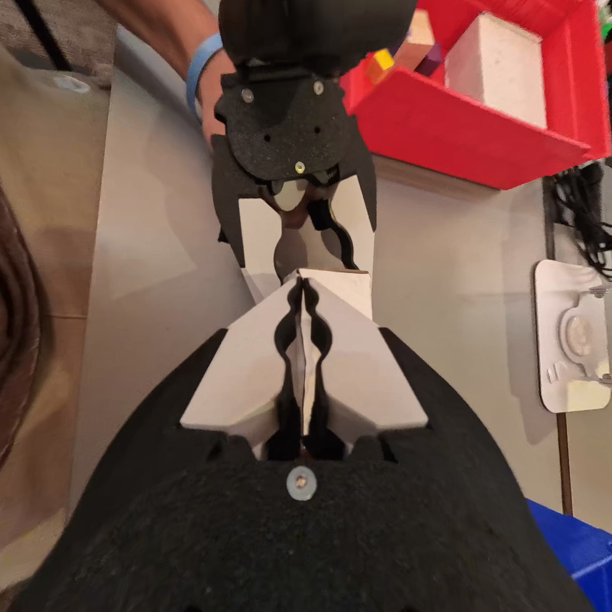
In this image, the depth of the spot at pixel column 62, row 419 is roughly 23.1 centimeters.
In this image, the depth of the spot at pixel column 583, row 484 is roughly 38.4 centimeters.
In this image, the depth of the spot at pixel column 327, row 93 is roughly 14.5 centimeters.
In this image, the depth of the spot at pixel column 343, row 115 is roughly 15.0 centimeters.
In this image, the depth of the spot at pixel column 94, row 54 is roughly 79.0 centimeters.
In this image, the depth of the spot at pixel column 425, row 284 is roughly 31.9 centimeters.
